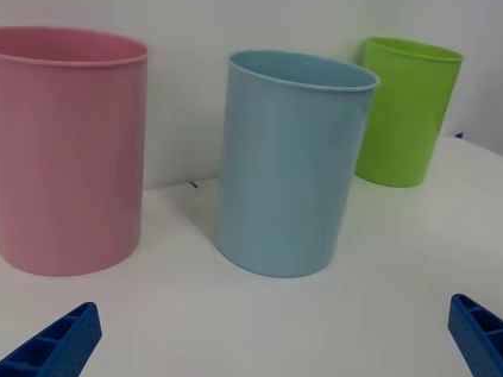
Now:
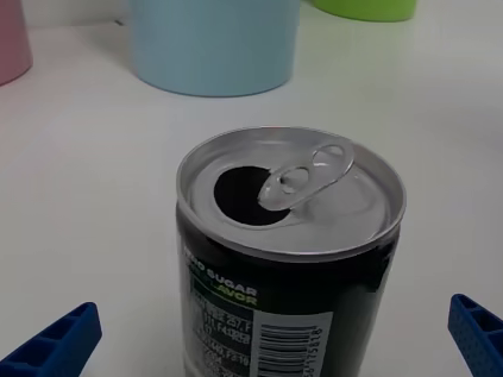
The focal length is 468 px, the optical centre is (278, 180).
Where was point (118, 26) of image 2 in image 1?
[194, 189]
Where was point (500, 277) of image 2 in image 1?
out of view
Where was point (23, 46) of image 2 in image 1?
[140, 226]
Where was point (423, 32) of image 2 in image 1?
[434, 199]
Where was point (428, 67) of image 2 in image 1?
[438, 242]
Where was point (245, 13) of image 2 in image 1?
[310, 224]
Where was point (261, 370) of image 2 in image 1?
out of view
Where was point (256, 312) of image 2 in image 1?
out of view
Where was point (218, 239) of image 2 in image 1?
out of view
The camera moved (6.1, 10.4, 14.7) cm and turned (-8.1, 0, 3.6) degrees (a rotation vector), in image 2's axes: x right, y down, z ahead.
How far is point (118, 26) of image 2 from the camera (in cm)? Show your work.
Same point in image 1: (194, 189)
Lens distortion: small
Without the rotation = (194, 189) rotated by (8.1, 0, -3.6) degrees = (192, 128)
Shift in y = 128 - 26 = 102 px
Pixels from centre = 128 - 180 = -52 px
Depth = (focal length · move down - pixels from centre · move ahead) / shift = (468 · 10.4 - (-52) · 14.7) / 102 = (4867.2 - (-764.4)) / 102 = 5631.6 / 102 = 55.2 cm
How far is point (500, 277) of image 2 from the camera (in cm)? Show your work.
Same point in image 1: out of view, so can't triangulate
Depth by eye ≈ 23.3 cm
